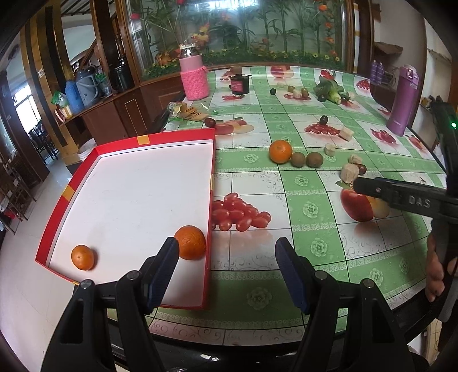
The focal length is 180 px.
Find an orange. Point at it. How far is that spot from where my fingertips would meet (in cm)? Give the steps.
Where the fingertips would meet: pixel (227, 239), depth ~ 13.1 cm
Orange: pixel (191, 239), depth ~ 15.2 cm
Ahead = object depth - fingertip depth = 15.2 - 13.1 = 2.1 cm
Right of the fingertips ~ -3.2 cm
Down from the fingertips ~ 0.6 cm
Total distance = sqrt(ahead**2 + right**2 + down**2) = sqrt(2.1**2 + (-3.2)**2 + 0.6**2) = 3.9 cm
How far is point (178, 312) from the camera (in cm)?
13.2
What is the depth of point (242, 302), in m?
0.137
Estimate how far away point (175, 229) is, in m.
0.189
